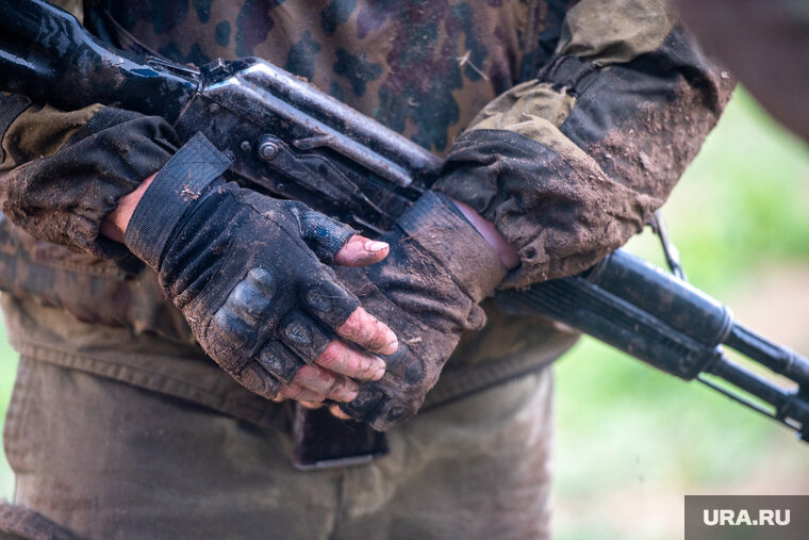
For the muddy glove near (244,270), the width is 10 cm.
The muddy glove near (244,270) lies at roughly 69 cm from the camera.
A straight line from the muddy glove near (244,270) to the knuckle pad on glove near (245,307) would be 2 cm long.
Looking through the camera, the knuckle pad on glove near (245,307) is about 69 cm away.
